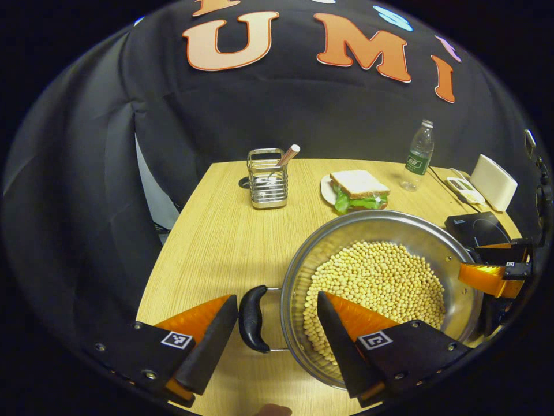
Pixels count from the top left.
| depth to the shiny round steel pot at x=384, y=289 (cm) | 19.0 |
| the plated sandwich at x=358, y=189 depth from viewpoint (cm) | 33.6 |
| the light wooden worktop at x=216, y=242 distance from viewpoint (cm) | 27.9 |
| depth reading for the spot at pixel x=356, y=307 (cm) | 10.8 |
| depth of the spot at pixel x=148, y=270 (cm) | 50.7 |
| the spot at pixel x=377, y=308 camera distance (cm) | 16.9 |
